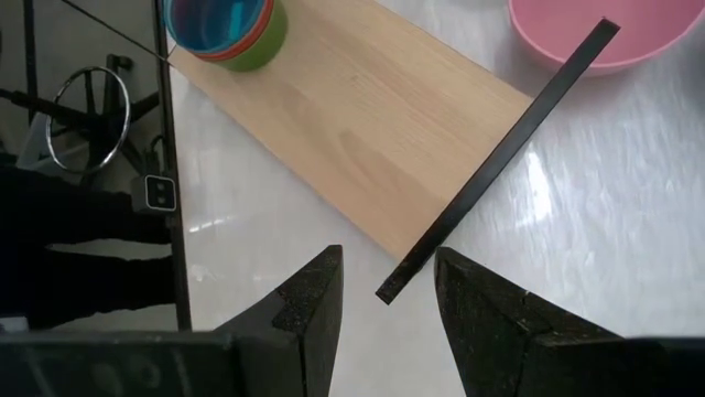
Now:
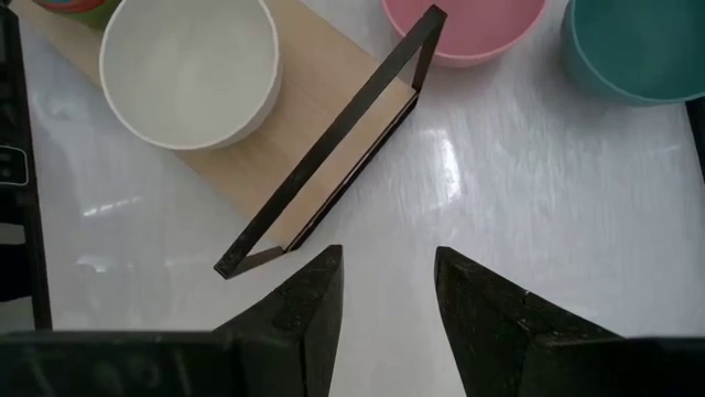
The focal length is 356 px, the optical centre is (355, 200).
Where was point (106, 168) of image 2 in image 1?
[237, 191]
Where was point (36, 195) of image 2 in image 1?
[181, 217]
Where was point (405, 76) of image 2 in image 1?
[528, 92]
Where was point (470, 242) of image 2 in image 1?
[610, 267]
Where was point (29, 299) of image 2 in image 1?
[173, 305]
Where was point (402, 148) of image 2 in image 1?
[527, 167]
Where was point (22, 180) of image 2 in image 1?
[172, 205]
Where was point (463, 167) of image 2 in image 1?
[598, 185]
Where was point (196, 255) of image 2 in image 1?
hidden
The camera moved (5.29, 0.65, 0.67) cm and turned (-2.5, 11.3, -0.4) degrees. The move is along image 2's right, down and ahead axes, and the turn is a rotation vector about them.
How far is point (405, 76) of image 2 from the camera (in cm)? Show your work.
Same point in image 1: (528, 92)
Lens distortion: small
Corrected for the turn = (528, 92) rotated by (2.5, -11.3, 0.4) degrees = (450, 84)
Shift in x = 450 - 405 = 45 px
Pixels from centre = 450 - 355 = 95 px
Depth = (focal length * move right - pixels from centre * move ahead) / shift = (356 * 5.29 - 95 * 0.67) / 45 = (1883.24 - 63.65) / 45 = 1819.59 / 45 = 40.4 cm
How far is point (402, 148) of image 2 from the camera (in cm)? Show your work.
Same point in image 1: (527, 167)
Lens distortion: small
Corrected for the turn = (527, 167) rotated by (2.5, -11.3, 0.4) degrees = (448, 155)
Shift in x = 448 - 402 = 46 px
Pixels from centre = 448 - 355 = 93 px
Depth = (focal length * move right - pixels from centre * move ahead) / shift = (356 * 5.29 - 93 * 0.67) / 46 = (1883.24 - 62.31) / 46 = 1820.93 / 46 = 39.6 cm
